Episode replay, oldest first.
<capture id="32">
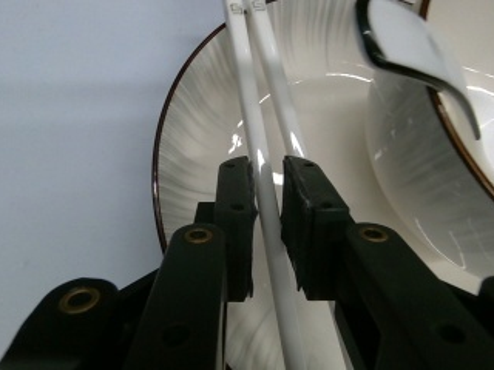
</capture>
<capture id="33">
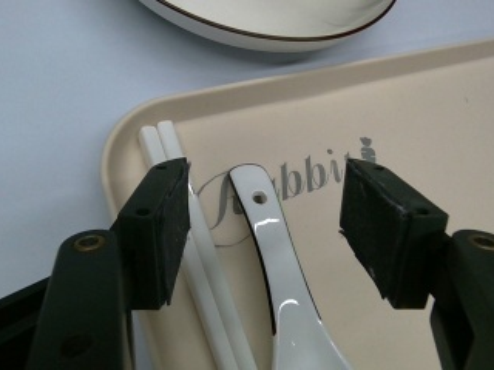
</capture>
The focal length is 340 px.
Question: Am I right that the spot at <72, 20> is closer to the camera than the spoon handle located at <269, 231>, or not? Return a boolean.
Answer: false

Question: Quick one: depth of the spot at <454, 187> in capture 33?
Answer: Somewhere near 17.7 cm.

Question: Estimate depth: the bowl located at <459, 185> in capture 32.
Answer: Roughly 8.2 cm.

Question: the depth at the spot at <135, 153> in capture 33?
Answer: About 14.0 cm.

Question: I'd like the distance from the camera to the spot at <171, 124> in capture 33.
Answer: The camera is 14.6 cm from the spot at <171, 124> in capture 33.

